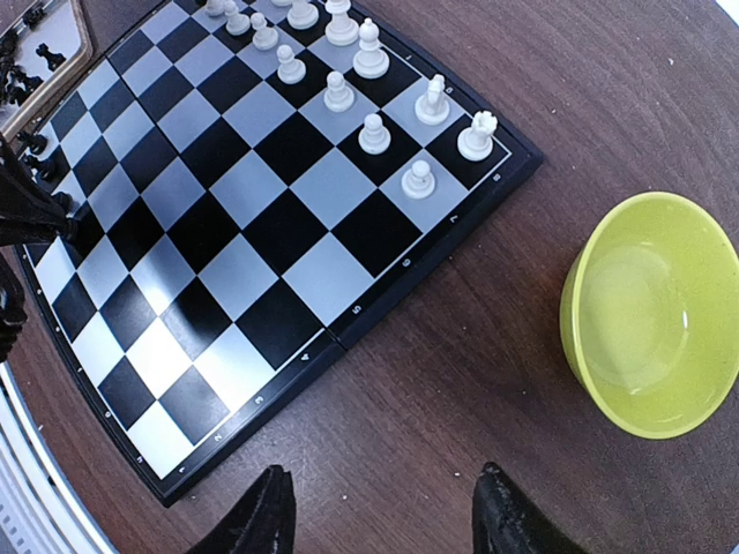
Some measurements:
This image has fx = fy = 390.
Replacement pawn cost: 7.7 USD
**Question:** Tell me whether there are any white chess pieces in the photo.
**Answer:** Yes, there are white chess pieces in the photo.

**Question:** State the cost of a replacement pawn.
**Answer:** 7.7 USD

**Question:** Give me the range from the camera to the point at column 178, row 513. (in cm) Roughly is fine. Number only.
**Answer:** 19

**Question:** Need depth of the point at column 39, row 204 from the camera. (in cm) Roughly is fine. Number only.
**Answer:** 15

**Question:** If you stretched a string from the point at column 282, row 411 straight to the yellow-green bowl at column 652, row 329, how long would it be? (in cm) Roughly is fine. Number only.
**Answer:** 21

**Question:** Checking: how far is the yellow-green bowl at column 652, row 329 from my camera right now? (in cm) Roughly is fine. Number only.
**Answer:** 18

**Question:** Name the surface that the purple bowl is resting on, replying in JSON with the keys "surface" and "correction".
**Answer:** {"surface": "dark brown wood-grain surface", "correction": "The bowl is yellow-green, not purple."}

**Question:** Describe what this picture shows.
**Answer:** A chessboard with white pieces along one side sits on a dark wooden surface beside an empty yellow-green bowl, with dark gripper fingers at the bottom edge and some black pieces at the upper left.

